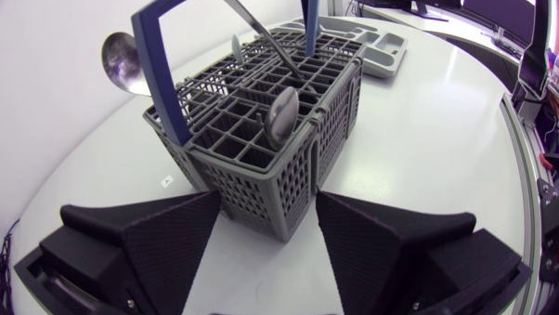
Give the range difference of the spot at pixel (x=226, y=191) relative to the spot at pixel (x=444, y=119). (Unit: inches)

-5.1 inches.

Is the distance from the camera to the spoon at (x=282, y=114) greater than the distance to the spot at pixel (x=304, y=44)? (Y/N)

N.

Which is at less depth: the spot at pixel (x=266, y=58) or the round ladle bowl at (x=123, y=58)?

The round ladle bowl at (x=123, y=58).

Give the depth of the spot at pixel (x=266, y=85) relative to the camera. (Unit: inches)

6.5 inches.

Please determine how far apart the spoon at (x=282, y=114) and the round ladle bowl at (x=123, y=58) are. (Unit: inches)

5.5 inches.

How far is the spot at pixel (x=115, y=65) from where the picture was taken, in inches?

4.6 inches.

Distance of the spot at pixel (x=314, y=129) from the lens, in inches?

5.1 inches.

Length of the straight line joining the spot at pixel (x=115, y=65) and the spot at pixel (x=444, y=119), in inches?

17.6 inches.

